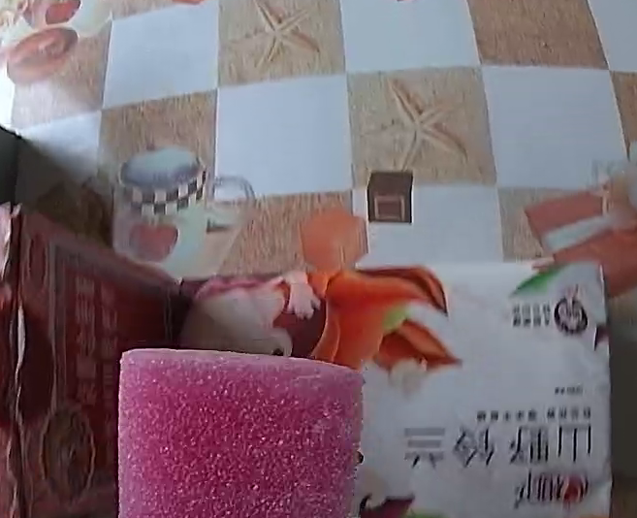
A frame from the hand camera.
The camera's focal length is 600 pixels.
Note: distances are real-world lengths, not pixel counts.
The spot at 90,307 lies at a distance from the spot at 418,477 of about 0.11 m.
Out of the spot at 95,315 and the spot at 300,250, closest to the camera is the spot at 95,315.
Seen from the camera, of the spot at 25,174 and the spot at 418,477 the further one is the spot at 25,174.
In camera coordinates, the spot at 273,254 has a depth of 0.27 m.
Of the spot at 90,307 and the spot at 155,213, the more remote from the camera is the spot at 155,213.
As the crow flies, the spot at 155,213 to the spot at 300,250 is 0.08 m.
